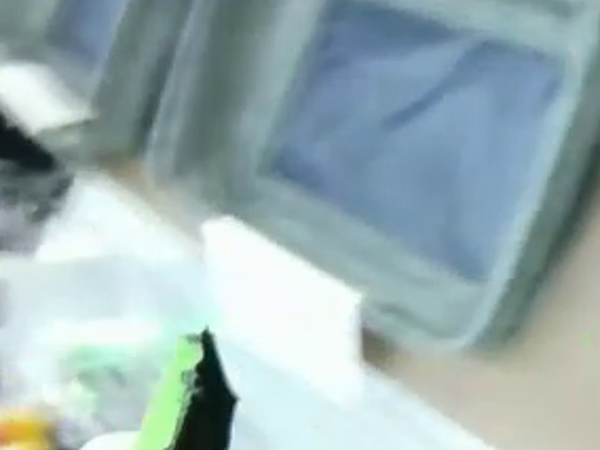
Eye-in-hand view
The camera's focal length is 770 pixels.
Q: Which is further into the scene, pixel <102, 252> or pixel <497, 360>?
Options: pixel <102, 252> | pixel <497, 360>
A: pixel <102, 252>
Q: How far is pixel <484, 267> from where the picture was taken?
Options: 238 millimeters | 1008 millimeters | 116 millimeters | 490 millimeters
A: 490 millimeters
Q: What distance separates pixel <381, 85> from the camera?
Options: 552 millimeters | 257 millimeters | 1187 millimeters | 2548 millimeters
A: 552 millimeters
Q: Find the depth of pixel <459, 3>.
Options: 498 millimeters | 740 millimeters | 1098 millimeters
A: 498 millimeters
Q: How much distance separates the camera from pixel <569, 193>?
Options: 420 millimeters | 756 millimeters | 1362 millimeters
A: 420 millimeters
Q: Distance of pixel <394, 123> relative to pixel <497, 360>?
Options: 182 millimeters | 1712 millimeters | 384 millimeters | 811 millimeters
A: 182 millimeters
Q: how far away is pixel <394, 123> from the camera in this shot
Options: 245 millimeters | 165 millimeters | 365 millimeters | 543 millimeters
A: 543 millimeters
